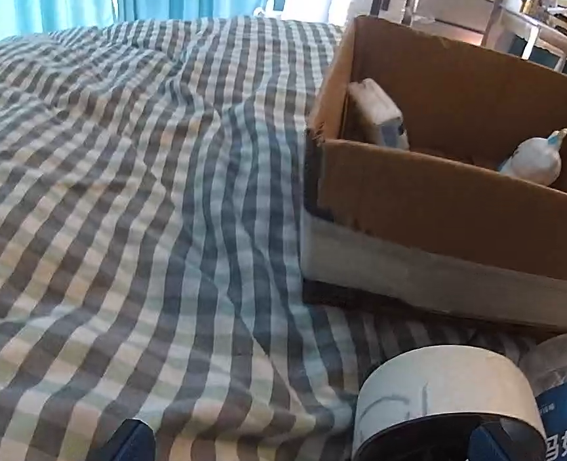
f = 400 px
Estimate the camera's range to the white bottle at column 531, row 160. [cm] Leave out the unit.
25.2
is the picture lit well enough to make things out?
yes, fairly well lit
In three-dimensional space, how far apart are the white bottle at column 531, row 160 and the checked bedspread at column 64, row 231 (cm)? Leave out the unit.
30.2
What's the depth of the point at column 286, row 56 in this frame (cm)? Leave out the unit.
45.0
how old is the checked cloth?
i can't tell how old the cloth is from a photo.
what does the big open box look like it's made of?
it looks like it's made of brown cardboard.
